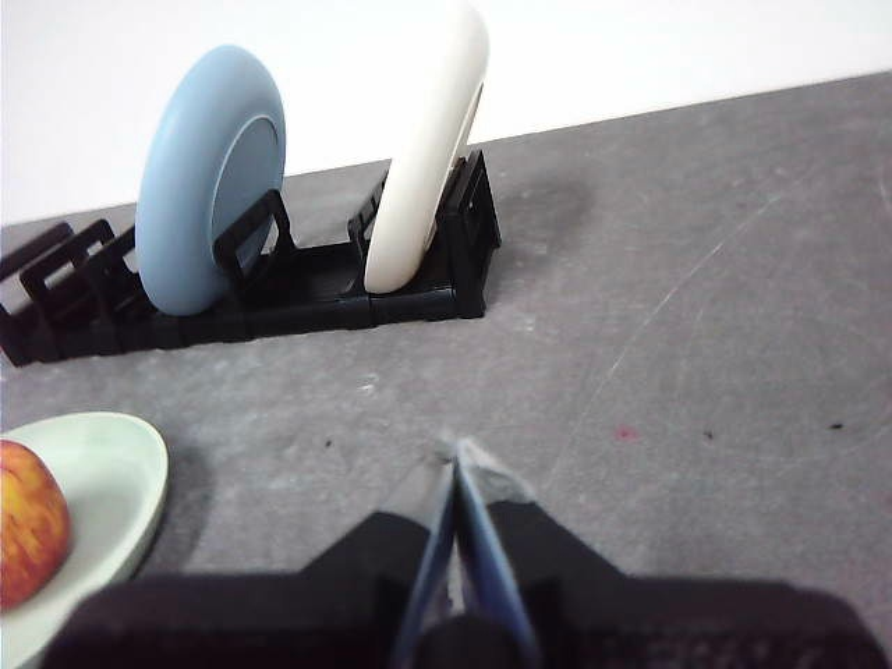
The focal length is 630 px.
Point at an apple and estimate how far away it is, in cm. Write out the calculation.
Pixel: (28, 523)
Endpoints: (35, 453), (35, 593)
Span in pixels = 593 − 453 = 140 px
Real span ≈ 6.4 cm
Distance = focal length × real span ÷ span in pixels = 630 × 6.4 ÷ 140 = 28.8 cm
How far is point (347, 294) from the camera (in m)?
0.445
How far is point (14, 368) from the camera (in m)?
0.521
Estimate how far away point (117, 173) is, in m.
0.873
